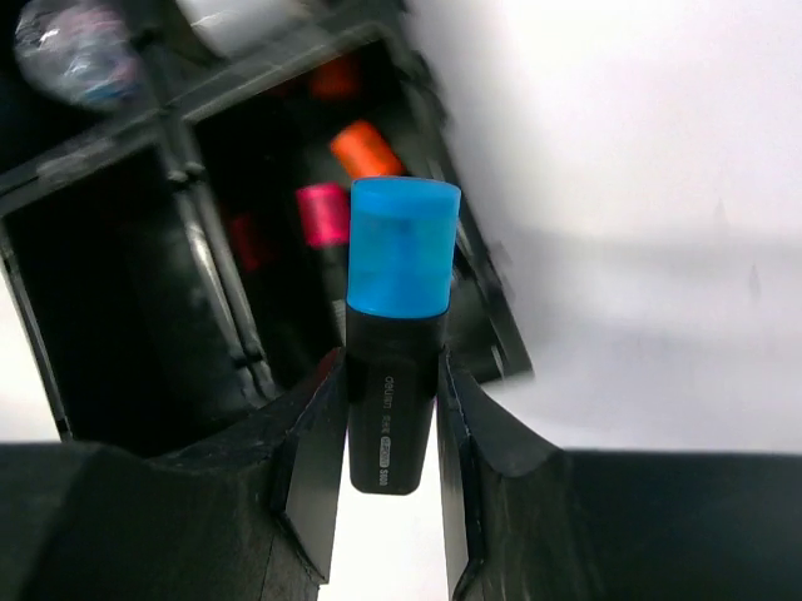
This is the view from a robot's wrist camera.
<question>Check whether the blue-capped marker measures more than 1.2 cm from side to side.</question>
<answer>Yes.</answer>
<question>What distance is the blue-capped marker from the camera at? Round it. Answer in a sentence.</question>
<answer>The blue-capped marker sits about 11 cm away.</answer>
